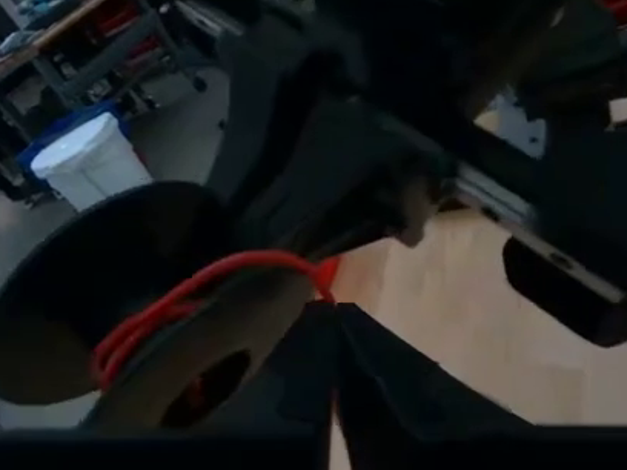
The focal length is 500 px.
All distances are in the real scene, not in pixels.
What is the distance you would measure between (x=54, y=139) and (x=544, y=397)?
2796 millimetres

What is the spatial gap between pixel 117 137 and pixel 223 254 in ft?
7.89

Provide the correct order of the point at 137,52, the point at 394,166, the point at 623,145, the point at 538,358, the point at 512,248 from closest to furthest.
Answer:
the point at 623,145, the point at 394,166, the point at 512,248, the point at 538,358, the point at 137,52

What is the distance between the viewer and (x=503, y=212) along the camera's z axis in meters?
0.13

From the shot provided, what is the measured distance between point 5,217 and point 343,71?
14.643 feet

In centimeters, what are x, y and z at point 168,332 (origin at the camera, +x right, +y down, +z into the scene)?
(-3.0, 2.0, 10.2)

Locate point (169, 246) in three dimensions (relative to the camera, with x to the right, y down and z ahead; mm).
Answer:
(-35, 3, 120)

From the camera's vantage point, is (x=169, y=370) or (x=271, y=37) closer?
(x=169, y=370)

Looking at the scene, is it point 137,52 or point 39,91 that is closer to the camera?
point 39,91

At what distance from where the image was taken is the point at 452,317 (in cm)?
44.5

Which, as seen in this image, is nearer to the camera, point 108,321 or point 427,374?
point 427,374

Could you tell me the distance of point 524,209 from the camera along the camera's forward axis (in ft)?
0.40

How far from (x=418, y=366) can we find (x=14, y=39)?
3.58 meters

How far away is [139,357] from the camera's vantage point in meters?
0.10

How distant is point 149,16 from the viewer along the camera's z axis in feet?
11.51

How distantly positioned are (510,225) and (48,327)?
112mm

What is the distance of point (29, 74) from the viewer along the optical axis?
125.83 inches

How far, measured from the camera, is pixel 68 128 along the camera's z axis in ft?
8.91

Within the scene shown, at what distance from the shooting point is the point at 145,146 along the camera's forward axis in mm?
3541

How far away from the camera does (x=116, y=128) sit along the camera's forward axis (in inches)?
90.66

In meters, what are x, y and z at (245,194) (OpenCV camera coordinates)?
(-0.019, -0.011, 0.135)

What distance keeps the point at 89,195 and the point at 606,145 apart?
2516 mm

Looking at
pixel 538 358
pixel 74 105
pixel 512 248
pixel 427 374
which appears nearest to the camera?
pixel 427 374
